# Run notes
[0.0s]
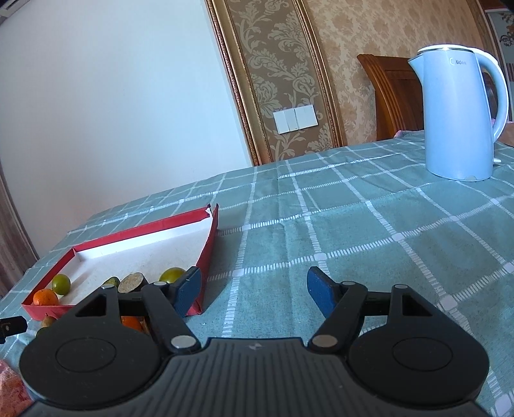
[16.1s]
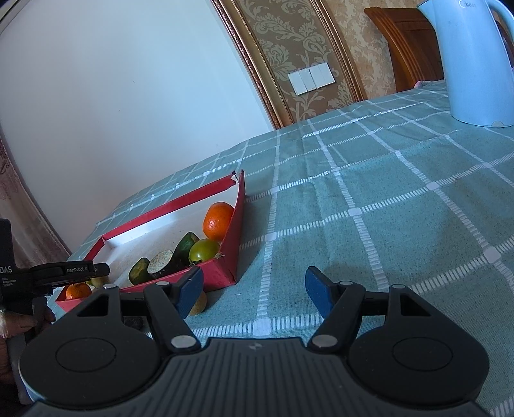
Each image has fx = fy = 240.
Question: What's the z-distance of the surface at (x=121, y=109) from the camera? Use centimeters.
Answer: 81.6

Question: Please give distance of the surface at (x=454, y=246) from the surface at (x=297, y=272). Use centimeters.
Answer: 13.0

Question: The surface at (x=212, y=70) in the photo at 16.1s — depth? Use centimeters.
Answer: 81.2

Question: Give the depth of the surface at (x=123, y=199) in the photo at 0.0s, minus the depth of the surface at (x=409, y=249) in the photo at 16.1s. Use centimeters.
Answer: 76.6

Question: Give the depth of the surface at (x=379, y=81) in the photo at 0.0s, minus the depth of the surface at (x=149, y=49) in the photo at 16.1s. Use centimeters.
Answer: 13.2

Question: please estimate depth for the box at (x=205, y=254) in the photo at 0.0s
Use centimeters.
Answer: 25.8

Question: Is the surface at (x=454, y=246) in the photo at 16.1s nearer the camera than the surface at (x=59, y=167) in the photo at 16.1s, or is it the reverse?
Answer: surface at (x=454, y=246) in the photo at 16.1s

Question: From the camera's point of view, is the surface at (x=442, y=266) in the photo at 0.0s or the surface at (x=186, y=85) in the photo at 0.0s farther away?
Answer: surface at (x=186, y=85) in the photo at 0.0s

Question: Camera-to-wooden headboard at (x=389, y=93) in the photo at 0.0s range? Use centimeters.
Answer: 86.8

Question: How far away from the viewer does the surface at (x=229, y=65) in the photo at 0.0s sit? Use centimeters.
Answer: 76.3

